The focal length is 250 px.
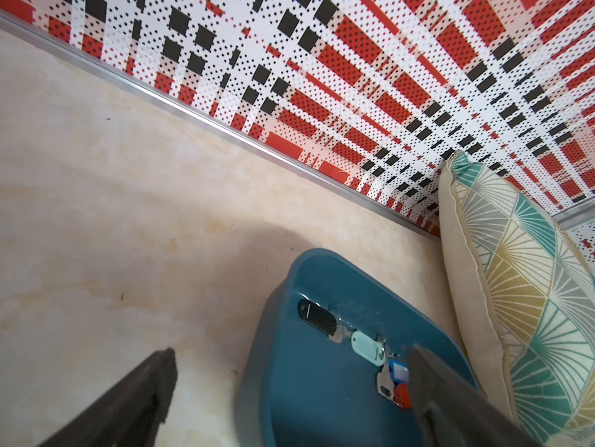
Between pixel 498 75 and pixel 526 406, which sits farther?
pixel 498 75

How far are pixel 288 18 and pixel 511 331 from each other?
1.496 feet

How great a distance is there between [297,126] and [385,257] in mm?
250

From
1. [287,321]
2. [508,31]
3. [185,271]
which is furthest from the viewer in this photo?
[508,31]

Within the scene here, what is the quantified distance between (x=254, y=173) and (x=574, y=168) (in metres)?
0.653

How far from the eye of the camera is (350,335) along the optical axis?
28.7cm

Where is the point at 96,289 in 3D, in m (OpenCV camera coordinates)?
(-0.142, 0.044, 0.172)

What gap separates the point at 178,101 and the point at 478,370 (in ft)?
1.751

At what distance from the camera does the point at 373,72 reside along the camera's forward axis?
0.358m

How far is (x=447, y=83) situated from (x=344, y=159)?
18.8 centimetres

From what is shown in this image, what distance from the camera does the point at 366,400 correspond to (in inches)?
10.11

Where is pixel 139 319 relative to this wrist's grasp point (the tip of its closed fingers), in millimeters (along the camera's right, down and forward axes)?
(-112, 15, 83)

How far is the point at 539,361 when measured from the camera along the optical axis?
11.71 inches

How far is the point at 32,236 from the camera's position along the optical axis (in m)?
0.165

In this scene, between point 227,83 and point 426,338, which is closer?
point 426,338

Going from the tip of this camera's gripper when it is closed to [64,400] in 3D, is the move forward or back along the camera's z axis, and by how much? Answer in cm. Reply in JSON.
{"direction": "forward", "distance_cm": 4.3}

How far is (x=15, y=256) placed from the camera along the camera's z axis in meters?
0.155

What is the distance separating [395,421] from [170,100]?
438 millimetres

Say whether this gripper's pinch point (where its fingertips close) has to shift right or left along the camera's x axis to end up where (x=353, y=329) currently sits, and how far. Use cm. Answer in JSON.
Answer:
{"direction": "right", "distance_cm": 6.8}

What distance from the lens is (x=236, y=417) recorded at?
0.184 metres

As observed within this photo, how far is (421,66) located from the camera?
0.356m

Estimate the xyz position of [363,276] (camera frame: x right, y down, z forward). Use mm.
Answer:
(65, 50, 253)

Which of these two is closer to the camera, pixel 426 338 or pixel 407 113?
pixel 426 338

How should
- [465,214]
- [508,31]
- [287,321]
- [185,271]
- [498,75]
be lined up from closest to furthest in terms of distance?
1. [185,271]
2. [287,321]
3. [508,31]
4. [498,75]
5. [465,214]

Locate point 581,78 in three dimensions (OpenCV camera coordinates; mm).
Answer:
(421, -202, 383)

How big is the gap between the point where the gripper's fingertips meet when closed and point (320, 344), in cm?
17.7

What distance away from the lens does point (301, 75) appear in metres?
0.352
